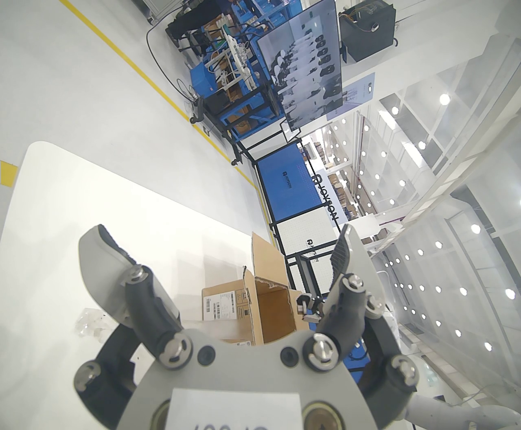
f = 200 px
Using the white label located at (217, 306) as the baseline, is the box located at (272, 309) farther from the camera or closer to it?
farther
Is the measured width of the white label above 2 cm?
yes
